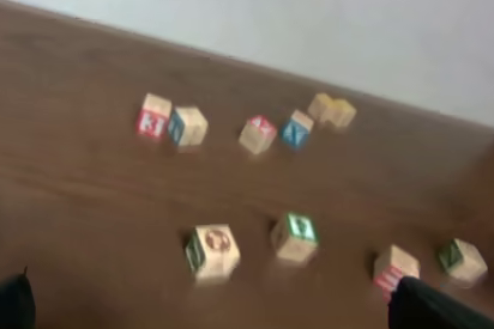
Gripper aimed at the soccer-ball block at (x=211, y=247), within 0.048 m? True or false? false
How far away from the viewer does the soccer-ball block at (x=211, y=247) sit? 0.295 m
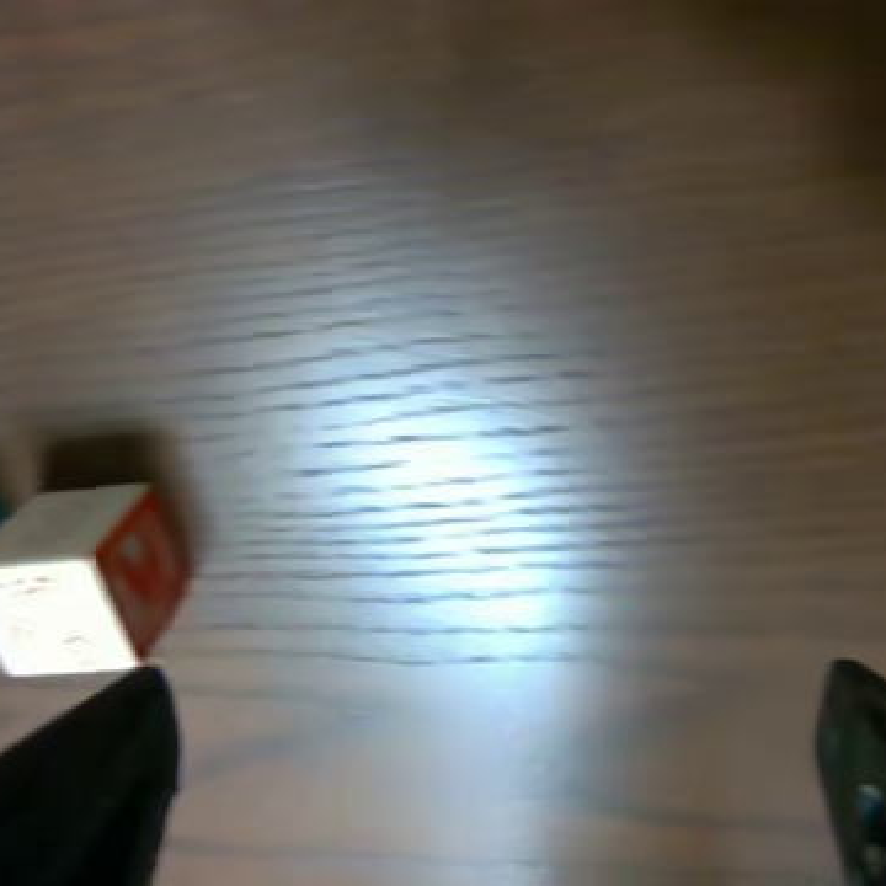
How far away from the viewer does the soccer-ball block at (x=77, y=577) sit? 0.159 m
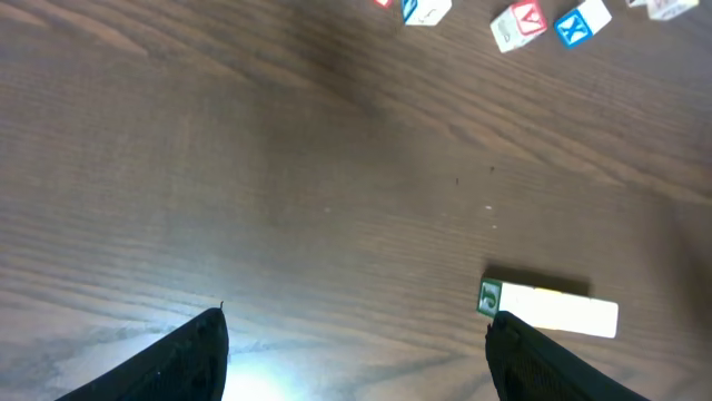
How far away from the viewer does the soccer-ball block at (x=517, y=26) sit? 0.309 m
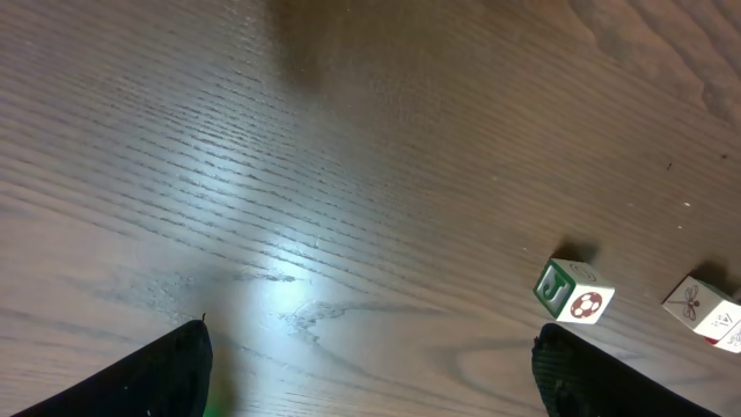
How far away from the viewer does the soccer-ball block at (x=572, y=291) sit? 0.226 m
